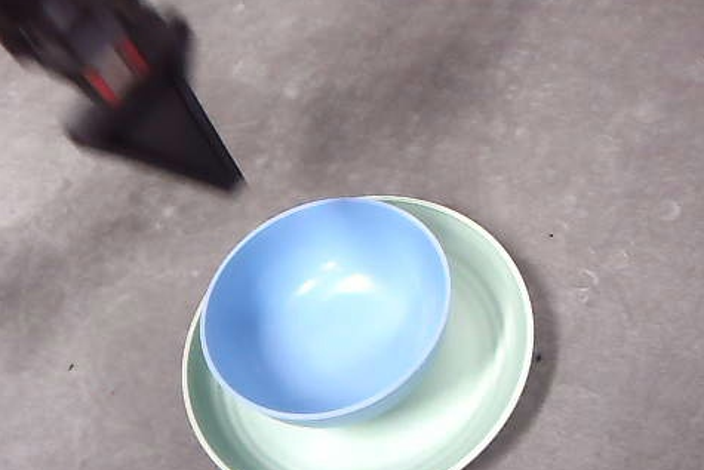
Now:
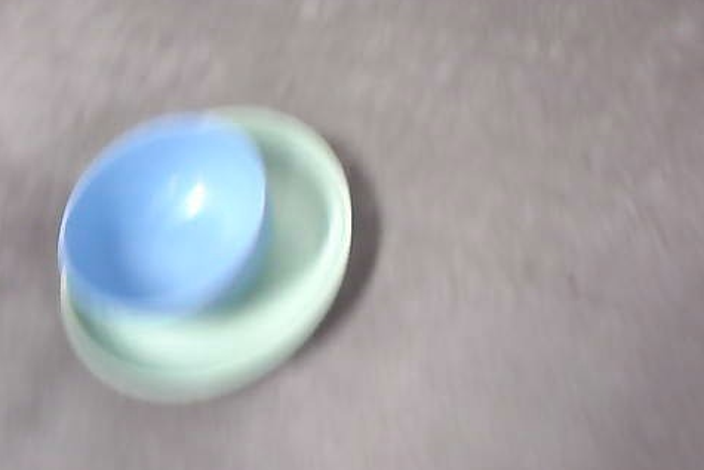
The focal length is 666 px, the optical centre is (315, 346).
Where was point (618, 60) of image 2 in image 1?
[580, 144]
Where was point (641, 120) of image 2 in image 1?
[602, 200]
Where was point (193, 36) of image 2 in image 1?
hidden
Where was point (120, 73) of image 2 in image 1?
hidden
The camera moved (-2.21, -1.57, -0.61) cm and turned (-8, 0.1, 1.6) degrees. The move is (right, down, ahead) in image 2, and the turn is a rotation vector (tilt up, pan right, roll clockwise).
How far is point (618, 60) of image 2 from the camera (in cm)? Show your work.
In image 1: (580, 144)
Lens distortion: small
Without the rotation = (580, 144) rotated by (8, -0.1, -1.6) degrees = (586, 30)
Parallax in x = 586 − 618 = -32 px
Pixels from centre = 586 − 315 = 271 px
Depth = (focal length × move right − pixels from centre × move ahead) ÷ parallax = (666 × (-2.21) − 271 × (-0.61)) ÷ (-32) = (-1471.86 − (-165.31)) ÷ (-32) = -1306.55 ÷ (-32) = 40.8 cm
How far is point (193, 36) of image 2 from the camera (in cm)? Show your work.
In image 1: hidden, so can't triangulate
Estimated depth ≈ 52.5 cm
